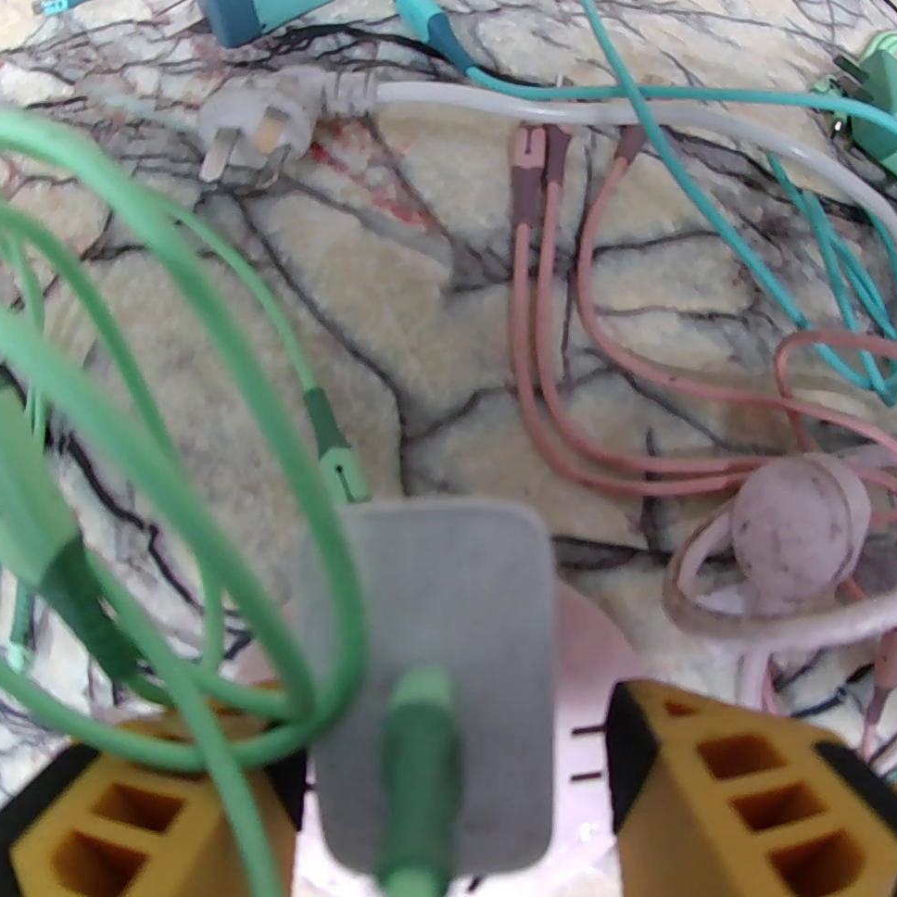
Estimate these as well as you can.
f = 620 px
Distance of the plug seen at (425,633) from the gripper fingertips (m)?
0.024
